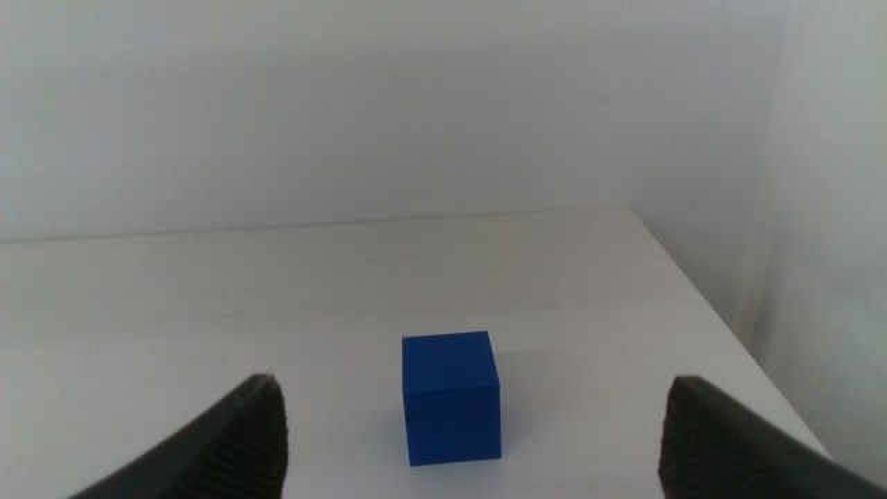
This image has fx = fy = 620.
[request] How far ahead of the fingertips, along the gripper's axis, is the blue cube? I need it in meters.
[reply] approximately 0.170 m
